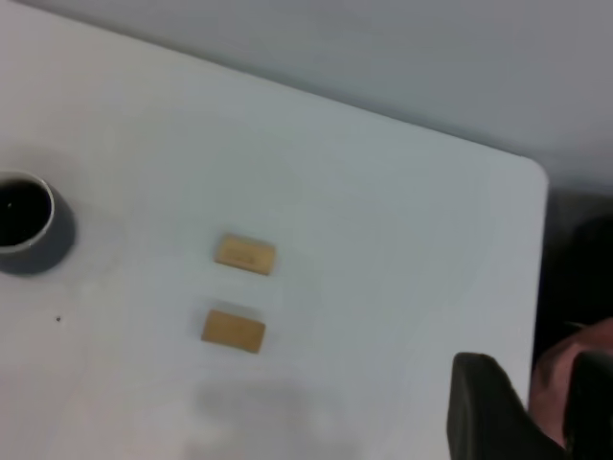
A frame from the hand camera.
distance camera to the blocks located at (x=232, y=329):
593 mm.
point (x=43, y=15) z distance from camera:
682 mm.
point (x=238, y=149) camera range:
684 mm.
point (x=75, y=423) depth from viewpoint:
565 mm.
